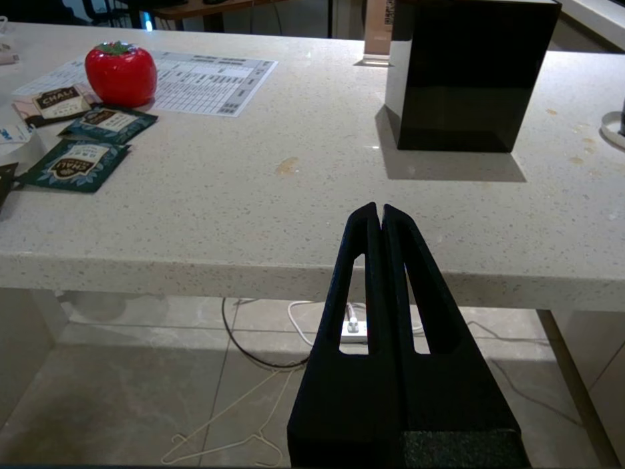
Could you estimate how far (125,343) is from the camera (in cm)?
120.7

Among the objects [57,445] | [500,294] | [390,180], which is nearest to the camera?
[500,294]

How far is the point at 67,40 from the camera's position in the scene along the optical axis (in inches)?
27.37

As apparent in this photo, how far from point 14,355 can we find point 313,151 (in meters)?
1.026

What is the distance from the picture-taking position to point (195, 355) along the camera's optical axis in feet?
3.822

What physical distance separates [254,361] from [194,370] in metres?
0.151

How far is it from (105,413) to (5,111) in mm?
831

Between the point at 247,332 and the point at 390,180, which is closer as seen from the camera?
the point at 390,180

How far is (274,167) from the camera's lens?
0.427 m

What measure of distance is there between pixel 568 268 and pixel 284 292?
219mm

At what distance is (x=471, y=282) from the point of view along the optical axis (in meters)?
0.312

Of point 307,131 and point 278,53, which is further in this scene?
point 278,53

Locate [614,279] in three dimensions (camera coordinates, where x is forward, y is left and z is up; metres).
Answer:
(0.313, -0.230, -0.034)

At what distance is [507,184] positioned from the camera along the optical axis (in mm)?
421

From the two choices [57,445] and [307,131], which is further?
[57,445]

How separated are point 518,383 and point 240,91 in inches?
39.22

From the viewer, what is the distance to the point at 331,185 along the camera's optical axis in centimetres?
40.8

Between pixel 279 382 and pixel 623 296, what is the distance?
899 mm

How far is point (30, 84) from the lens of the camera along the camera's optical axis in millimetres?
528

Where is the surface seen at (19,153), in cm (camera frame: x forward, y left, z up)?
(38.5, 24.6, 6.8)

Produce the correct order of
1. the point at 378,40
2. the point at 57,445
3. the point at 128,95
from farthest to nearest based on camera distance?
the point at 57,445, the point at 378,40, the point at 128,95

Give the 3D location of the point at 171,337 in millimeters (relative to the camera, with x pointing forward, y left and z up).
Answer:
(1210, 380, -281)

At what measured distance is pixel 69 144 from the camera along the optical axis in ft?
1.359
